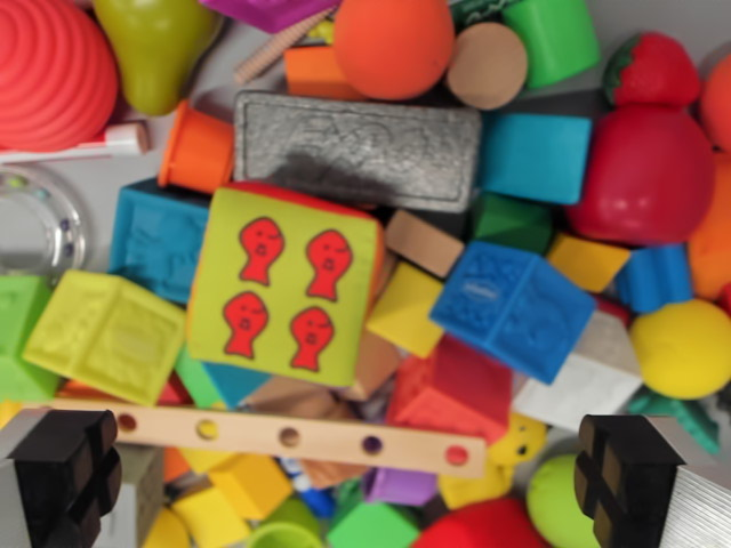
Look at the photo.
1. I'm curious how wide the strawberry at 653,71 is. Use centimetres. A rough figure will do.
5 centimetres.
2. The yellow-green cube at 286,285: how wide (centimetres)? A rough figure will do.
8 centimetres.
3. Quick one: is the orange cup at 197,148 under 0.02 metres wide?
No.
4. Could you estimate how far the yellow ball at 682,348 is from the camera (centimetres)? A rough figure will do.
34 centimetres.
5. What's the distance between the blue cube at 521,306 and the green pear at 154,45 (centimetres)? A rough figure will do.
22 centimetres.
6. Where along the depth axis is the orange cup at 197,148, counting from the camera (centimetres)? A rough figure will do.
31 centimetres.
